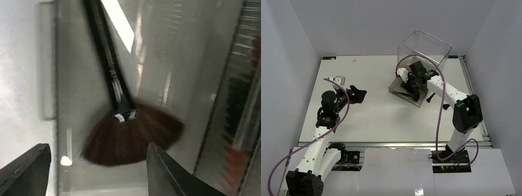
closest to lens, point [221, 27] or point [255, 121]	point [255, 121]
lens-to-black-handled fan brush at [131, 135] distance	262 mm
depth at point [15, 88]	239 mm
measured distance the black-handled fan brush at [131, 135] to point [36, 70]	91 mm
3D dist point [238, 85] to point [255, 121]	33 mm
